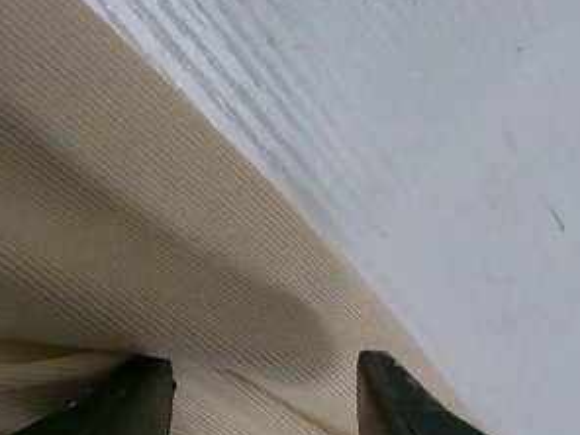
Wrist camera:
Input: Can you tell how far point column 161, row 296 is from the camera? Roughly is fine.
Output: 14 cm
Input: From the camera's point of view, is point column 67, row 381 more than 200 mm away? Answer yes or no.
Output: no
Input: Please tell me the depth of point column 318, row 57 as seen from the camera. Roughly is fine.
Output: 15 cm
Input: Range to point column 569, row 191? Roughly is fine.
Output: 20 cm
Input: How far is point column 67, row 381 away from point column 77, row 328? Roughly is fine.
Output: 1 cm
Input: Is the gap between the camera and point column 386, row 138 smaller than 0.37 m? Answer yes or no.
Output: yes
